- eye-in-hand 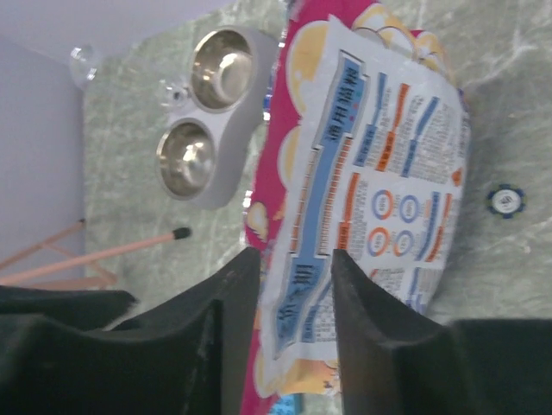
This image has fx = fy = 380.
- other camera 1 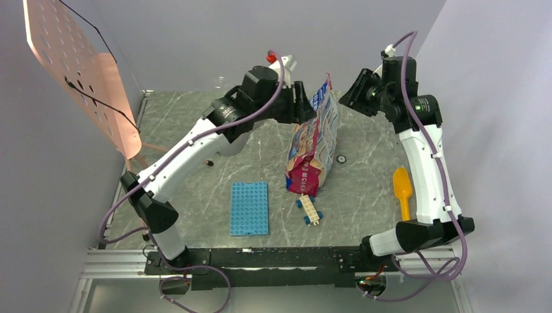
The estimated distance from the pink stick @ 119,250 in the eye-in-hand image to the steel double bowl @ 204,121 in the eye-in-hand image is ten inches.
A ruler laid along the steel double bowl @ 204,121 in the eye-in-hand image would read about eleven inches.
